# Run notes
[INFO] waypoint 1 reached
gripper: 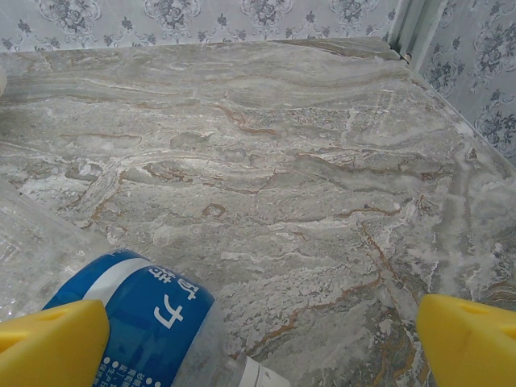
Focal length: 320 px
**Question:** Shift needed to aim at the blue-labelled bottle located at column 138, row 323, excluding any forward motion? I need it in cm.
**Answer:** left 3.9, down 0.8

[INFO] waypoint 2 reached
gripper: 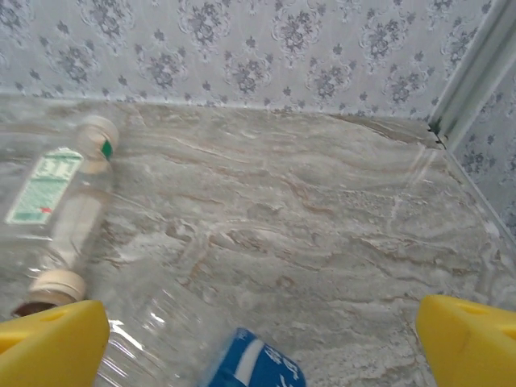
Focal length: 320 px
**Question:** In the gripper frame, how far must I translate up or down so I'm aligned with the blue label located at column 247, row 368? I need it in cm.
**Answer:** down 7.3

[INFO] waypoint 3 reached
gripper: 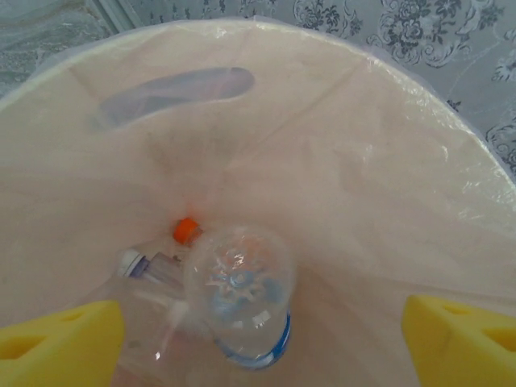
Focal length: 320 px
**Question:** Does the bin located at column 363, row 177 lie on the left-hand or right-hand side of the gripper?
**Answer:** right

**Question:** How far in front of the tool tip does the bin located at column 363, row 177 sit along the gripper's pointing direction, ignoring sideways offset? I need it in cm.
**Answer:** 12.2

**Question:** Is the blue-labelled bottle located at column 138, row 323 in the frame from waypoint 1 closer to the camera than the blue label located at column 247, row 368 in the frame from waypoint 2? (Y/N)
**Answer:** Y.

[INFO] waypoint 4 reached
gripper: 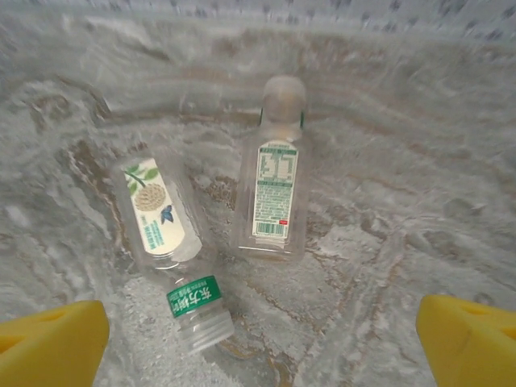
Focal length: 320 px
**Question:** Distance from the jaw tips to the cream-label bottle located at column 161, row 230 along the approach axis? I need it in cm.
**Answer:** 13.2

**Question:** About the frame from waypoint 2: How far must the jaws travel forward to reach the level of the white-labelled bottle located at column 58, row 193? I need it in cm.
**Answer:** 13.7

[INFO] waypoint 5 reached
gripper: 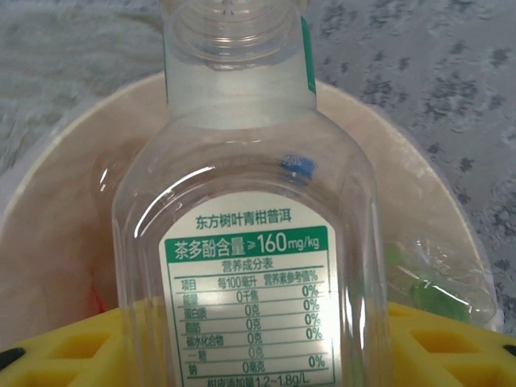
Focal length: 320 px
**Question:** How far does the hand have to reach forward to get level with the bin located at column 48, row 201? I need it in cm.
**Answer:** 6.6

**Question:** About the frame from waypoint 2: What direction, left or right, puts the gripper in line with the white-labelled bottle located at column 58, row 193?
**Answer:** left

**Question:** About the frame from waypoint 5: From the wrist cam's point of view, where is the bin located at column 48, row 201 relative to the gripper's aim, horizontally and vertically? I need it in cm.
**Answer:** left 10.3, up 0.4

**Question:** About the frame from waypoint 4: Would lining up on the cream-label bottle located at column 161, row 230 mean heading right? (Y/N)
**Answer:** N.

